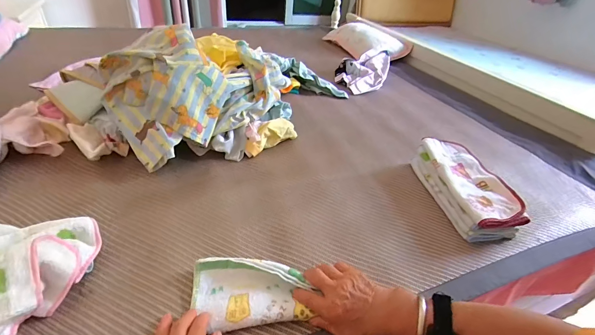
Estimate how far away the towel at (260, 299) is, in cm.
45.0
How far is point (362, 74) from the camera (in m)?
1.15
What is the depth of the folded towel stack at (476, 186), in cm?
65.9
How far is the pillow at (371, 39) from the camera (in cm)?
144.3
